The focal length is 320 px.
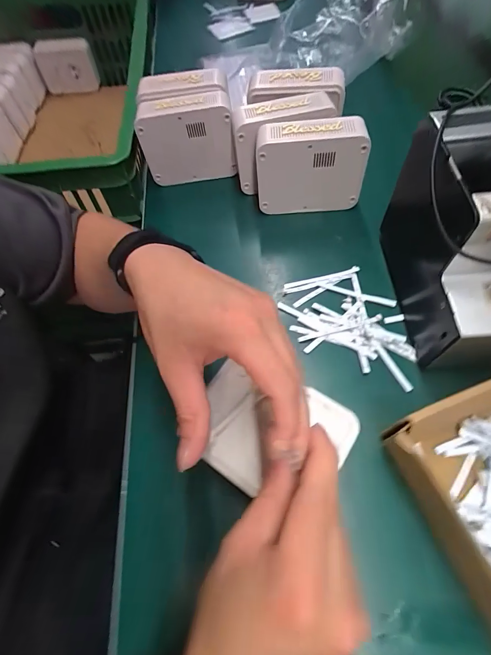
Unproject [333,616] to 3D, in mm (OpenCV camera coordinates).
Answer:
(38, 124, 139)

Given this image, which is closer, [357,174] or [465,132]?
[465,132]

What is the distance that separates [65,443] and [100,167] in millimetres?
376

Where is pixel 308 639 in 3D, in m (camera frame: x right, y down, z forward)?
(0.027, 0.133, 0.138)

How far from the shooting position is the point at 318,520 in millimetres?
158

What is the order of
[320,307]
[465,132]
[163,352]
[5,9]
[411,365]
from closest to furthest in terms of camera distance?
[163,352], [465,132], [411,365], [320,307], [5,9]

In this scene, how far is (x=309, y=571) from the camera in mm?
148

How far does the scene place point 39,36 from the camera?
2.546 feet

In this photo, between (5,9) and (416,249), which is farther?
(5,9)

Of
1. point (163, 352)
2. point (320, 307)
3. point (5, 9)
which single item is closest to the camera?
point (163, 352)

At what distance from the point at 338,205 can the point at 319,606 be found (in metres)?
0.409

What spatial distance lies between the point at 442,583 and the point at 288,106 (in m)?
0.484

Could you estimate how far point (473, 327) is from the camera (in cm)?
25.1

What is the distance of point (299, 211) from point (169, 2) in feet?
2.483

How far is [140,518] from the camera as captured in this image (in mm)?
306

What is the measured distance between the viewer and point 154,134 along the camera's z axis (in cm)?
42.6

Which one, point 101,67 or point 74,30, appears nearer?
point 74,30

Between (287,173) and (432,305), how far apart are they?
224mm

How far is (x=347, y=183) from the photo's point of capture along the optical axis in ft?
1.300

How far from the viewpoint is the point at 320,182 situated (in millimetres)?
398

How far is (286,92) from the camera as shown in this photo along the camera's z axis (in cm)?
40.6

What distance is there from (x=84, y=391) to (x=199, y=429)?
0.354 meters

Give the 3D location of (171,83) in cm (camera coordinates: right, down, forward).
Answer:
(-10.0, -32.9, 43.6)
